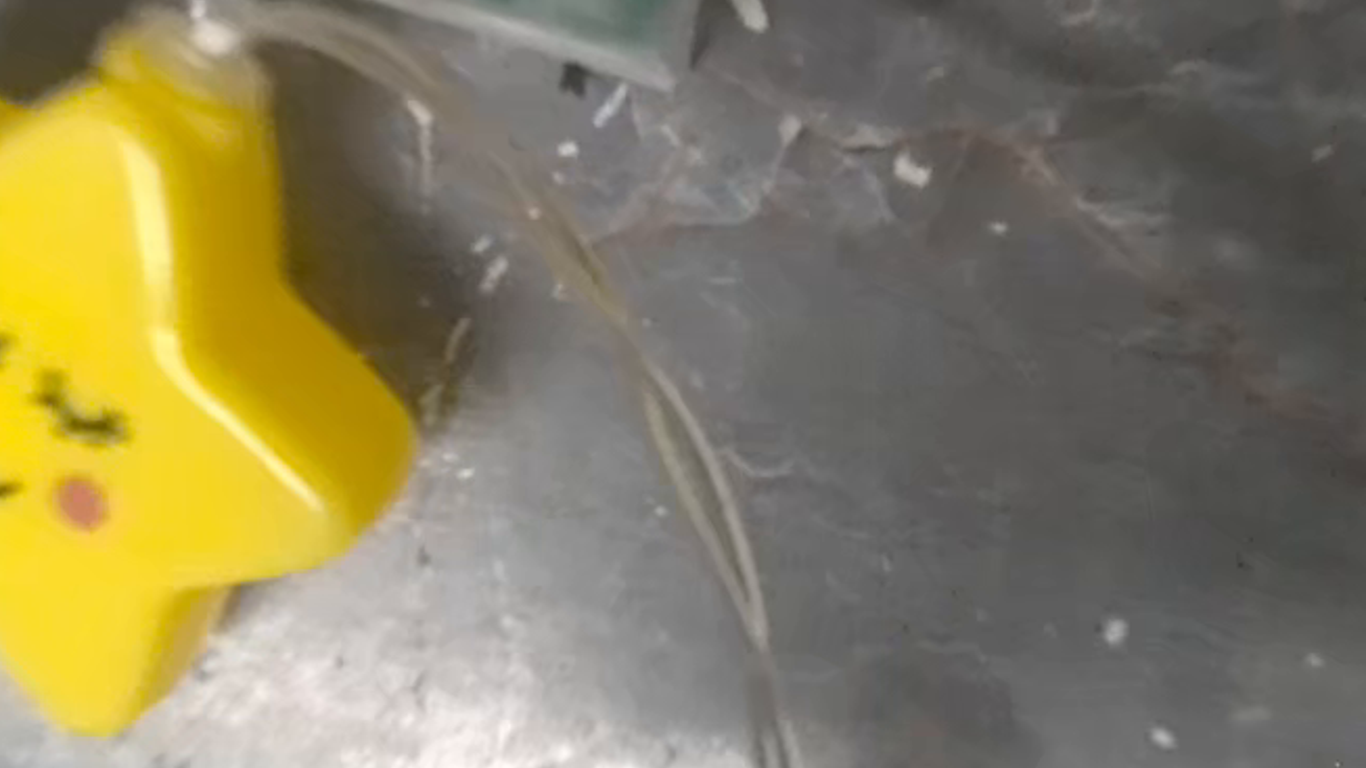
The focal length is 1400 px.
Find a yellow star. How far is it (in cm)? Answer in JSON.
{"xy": [42, 396], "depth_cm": 11.6}
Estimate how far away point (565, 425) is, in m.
0.138
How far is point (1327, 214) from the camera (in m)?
0.136
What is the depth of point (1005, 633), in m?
0.143
